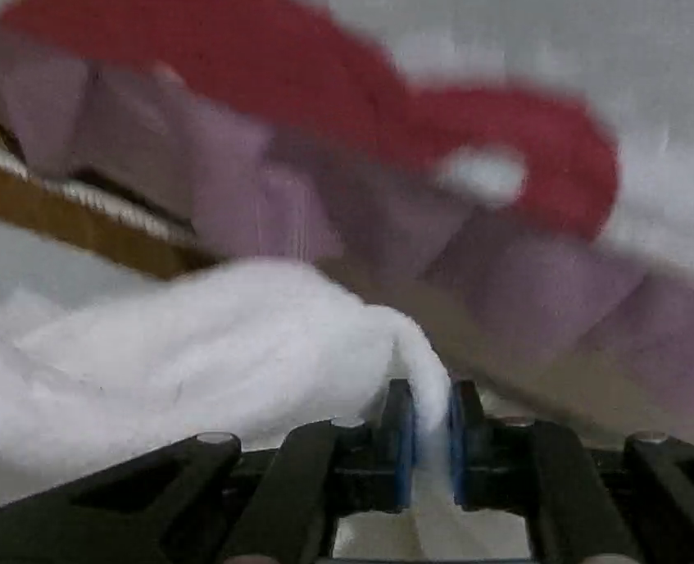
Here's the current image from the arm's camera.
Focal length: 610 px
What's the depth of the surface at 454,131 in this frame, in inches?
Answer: 6.7
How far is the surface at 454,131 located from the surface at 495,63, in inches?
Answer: 1.0
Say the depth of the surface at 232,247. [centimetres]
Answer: 20.5
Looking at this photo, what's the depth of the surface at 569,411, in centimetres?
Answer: 24.4
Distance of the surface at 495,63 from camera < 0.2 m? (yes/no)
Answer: yes
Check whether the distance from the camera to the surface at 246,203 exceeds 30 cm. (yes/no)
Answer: no
